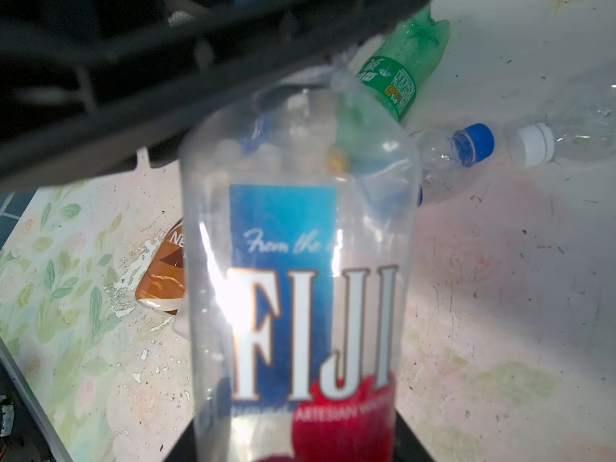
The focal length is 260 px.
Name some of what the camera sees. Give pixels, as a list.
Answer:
- clear square Fiji bottle [300,279]

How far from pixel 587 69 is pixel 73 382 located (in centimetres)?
66.1

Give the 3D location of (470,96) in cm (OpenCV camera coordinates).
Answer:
(16.6, -12.9, 28.4)

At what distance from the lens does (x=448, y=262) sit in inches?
9.64

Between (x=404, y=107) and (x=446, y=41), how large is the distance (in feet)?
0.242

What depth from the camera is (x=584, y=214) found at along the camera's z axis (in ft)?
0.752

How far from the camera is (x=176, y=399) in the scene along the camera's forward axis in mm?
276

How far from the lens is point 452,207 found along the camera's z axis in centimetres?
25.8

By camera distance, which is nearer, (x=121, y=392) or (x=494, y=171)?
(x=494, y=171)

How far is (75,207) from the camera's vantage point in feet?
1.372

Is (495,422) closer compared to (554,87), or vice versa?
(495,422)

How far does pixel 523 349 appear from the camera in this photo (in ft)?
0.699

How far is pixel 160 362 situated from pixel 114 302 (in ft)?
0.377

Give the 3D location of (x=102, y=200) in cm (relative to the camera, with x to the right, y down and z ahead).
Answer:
(-33.3, -4.6, 40.3)

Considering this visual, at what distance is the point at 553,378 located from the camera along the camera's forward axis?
20.4cm

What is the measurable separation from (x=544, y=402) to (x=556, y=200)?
0.154 meters

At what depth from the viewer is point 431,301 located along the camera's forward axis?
0.784ft
